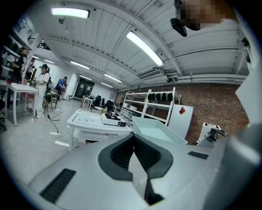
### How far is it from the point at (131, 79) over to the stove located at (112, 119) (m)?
Approximately 3.76 metres.

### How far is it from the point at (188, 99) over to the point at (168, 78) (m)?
Approximately 1.10 metres.

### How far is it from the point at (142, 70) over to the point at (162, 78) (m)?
Approximately 0.91 metres.

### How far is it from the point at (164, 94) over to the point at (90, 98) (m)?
Approximately 5.44 metres.

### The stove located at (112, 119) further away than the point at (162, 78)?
No.

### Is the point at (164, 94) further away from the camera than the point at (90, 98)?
No.

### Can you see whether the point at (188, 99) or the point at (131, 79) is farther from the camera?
The point at (131, 79).

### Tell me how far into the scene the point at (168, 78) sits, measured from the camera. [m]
Approximately 2.15 metres.

